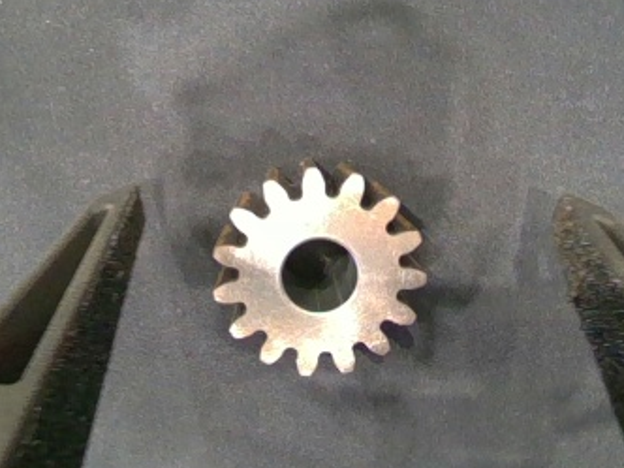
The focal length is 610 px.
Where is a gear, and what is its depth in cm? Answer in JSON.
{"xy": [316, 262], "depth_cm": 13.5}
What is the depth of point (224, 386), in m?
0.15
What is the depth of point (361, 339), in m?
0.12
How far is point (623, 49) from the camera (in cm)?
13.7
